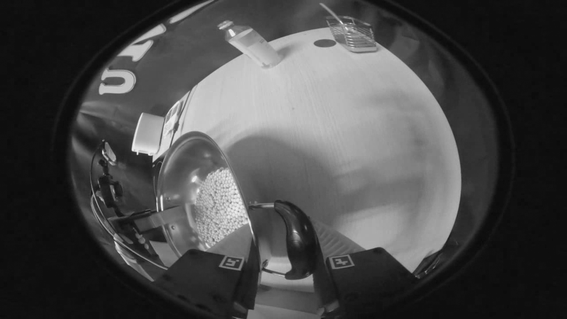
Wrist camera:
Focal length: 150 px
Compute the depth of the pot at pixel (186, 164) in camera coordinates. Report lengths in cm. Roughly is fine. 20 cm.
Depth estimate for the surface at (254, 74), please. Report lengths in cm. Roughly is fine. 28 cm.
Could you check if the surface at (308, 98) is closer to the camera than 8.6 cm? Nope.
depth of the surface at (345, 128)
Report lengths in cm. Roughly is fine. 18 cm.
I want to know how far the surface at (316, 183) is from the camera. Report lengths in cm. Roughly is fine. 19 cm.
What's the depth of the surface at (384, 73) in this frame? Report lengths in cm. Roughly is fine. 15 cm.
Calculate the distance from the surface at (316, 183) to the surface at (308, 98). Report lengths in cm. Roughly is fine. 16 cm.
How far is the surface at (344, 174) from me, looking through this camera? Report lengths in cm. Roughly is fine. 18 cm.
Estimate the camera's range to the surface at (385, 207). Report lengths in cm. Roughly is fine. 15 cm.
